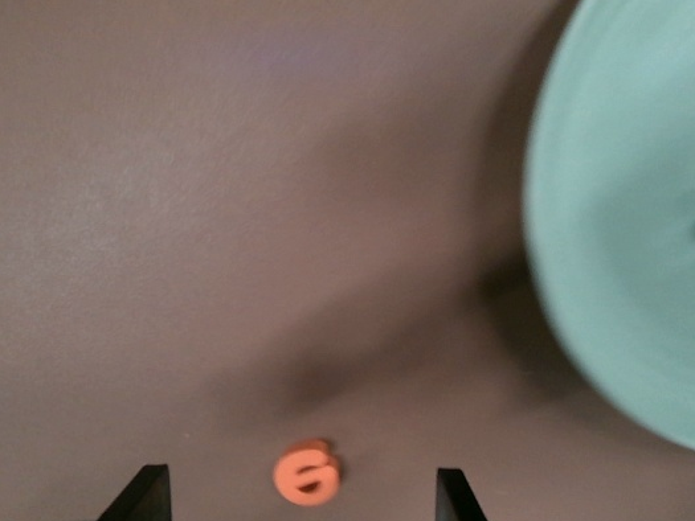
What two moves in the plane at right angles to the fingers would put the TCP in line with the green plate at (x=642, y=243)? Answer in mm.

117 to the right and 77 up

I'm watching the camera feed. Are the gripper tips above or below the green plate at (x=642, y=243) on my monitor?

below

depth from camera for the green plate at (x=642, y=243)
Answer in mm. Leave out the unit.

178

